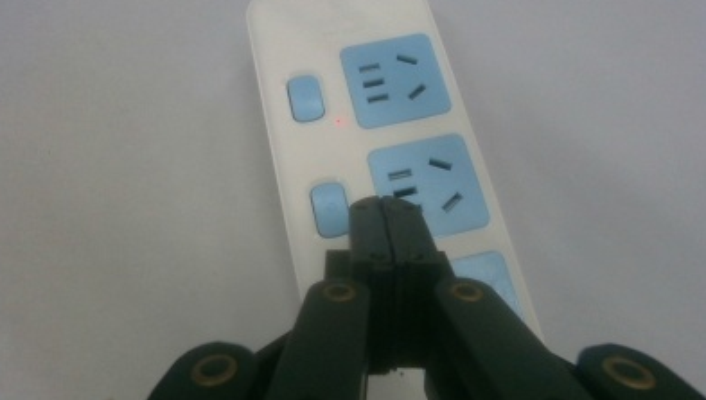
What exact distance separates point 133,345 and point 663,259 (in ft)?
0.684

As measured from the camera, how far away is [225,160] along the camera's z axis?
0.534 feet

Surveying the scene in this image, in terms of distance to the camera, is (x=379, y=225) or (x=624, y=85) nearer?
(x=379, y=225)

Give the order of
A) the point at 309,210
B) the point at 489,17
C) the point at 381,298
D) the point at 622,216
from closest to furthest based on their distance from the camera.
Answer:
the point at 381,298
the point at 309,210
the point at 622,216
the point at 489,17

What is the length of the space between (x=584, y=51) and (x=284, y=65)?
139 millimetres

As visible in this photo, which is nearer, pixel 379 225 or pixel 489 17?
pixel 379 225

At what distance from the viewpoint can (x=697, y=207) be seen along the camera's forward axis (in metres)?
0.163

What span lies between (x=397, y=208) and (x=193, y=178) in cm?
10.1

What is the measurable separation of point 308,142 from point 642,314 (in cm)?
14.3

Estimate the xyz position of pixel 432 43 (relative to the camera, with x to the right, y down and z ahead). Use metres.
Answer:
(0.029, -0.058, 0.146)

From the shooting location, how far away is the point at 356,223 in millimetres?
91

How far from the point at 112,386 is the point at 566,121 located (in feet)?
0.690

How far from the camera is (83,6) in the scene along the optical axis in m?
0.182

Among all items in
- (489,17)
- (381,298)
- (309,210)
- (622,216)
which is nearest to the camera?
(381,298)

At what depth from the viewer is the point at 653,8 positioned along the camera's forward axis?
0.620ft

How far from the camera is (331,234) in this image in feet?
0.414

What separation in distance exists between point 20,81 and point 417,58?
0.174 m

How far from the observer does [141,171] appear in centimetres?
16.1

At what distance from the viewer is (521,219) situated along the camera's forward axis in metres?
0.160

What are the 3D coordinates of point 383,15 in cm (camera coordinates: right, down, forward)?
(1.2, -7.1, 14.9)

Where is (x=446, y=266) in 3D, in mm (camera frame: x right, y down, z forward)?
(19, 13, 79)

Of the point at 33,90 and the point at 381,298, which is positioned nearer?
the point at 381,298

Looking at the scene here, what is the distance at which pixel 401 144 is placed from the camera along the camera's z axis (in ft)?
0.441
